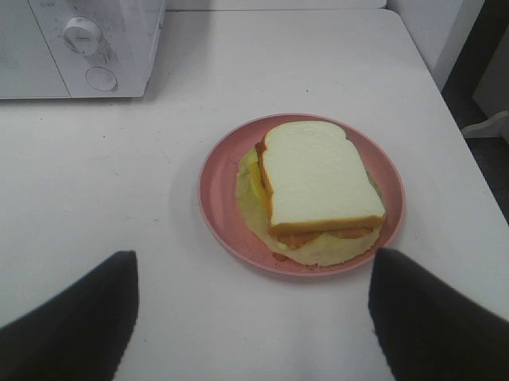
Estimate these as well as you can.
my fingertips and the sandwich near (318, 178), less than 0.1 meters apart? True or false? False
